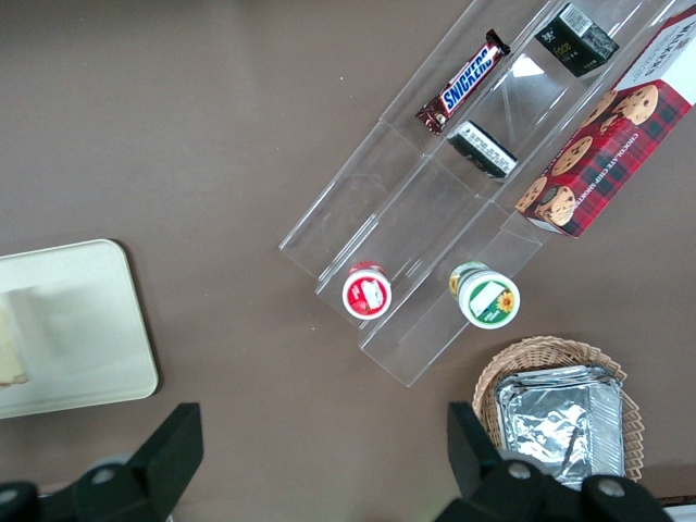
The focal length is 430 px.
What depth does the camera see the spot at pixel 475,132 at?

Around 0.435 m.

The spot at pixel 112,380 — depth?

Around 0.681 m.

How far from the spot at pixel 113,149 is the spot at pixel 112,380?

Around 0.354 m.

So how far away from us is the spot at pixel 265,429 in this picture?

Around 0.683 m.

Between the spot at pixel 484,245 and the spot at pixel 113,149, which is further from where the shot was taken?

The spot at pixel 113,149.

